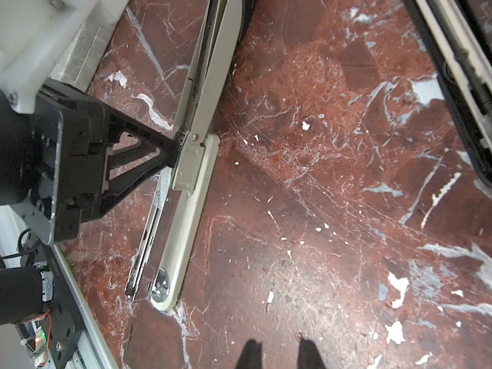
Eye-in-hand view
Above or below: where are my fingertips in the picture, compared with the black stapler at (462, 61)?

Below.

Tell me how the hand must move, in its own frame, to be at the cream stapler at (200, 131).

56 mm to the left, 11 mm up and 170 mm forward.

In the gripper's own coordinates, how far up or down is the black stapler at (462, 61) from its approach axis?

71 mm up.

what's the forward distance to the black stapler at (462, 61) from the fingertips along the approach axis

79 mm.

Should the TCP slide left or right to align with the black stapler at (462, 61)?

Right.

